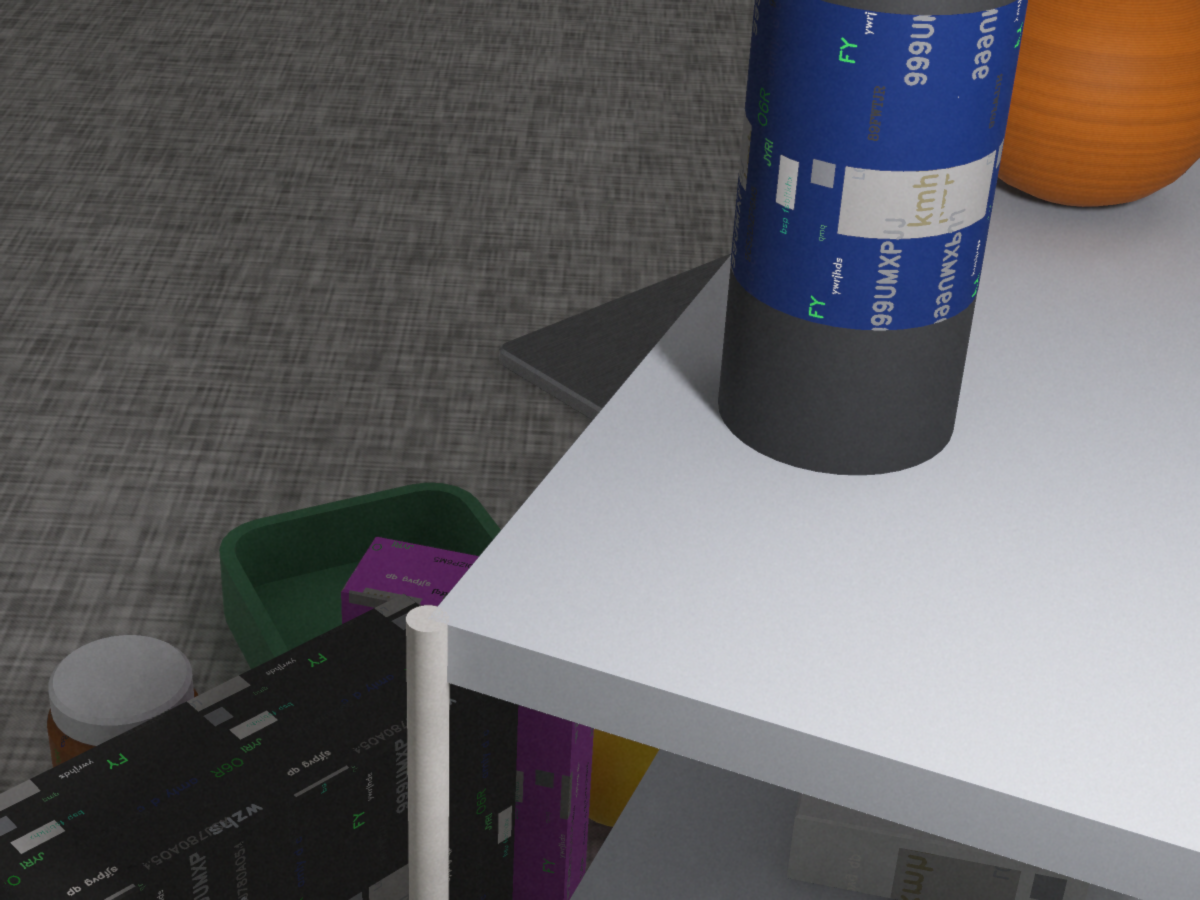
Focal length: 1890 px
[request] Measure the spot at (x=242, y=303) to the spot at (x=980, y=386), straight line.
[a] 116.9 cm
[b] 59.1 cm
[c] 164.4 cm
[d] 83.1 cm
[reply] [d]
[request] depth from camera for the spot at (x=185, y=677)
[a] 107.5 cm
[b] 151.8 cm
[c] 76.1 cm
[d] 214.4 cm
[reply] [c]
[request] How far is the spot at (x=171, y=689) to the spot at (x=743, y=336)?
[a] 21.1 cm
[b] 38.3 cm
[reply] [b]
[request] Report the point-to-point distance between the spot at (x=421, y=791) and the spot at (x=185, y=677).
[a] 76.4 cm
[b] 36.2 cm
[reply] [b]
[request] Report the depth value at the spot at (x=743, y=336).
[a] 9.8 cm
[b] 27.3 cm
[c] 16.4 cm
[d] 45.6 cm
[reply] [d]
[request] Looking at this photo, is the spot at (x=421, y=791) or the spot at (x=242, y=303) farther from where the picture was taken?
[a] the spot at (x=242, y=303)
[b] the spot at (x=421, y=791)
[reply] [a]
[request] Would you say the spot at (x=171, y=689) sits under 200 cm away from the camera?
[a] No
[b] Yes
[reply] [b]
[request] Guess how far the spot at (x=980, y=386) is from the lens.
[a] 23.9 cm
[b] 49.7 cm
[reply] [b]
